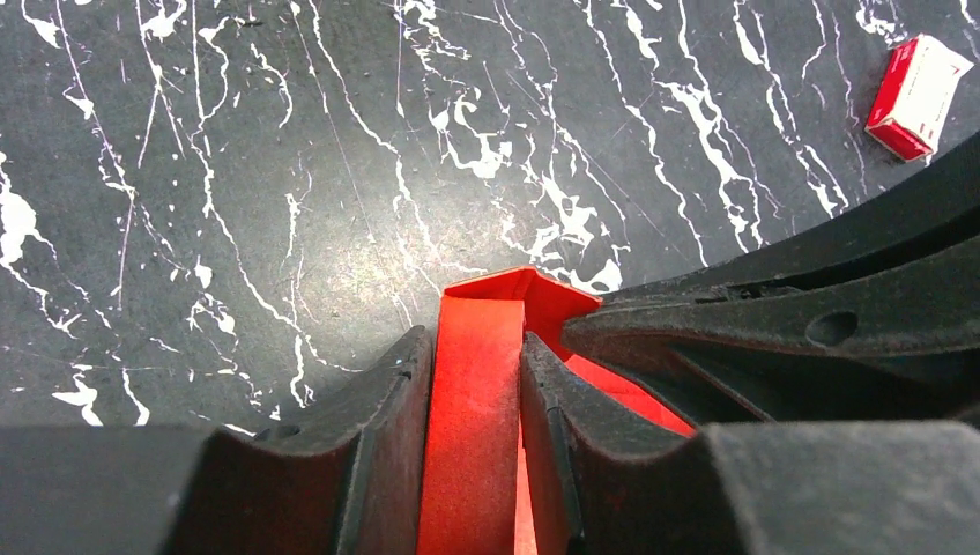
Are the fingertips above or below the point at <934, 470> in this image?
above
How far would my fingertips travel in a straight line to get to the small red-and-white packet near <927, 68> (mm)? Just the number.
353
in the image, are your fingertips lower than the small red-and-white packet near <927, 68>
yes
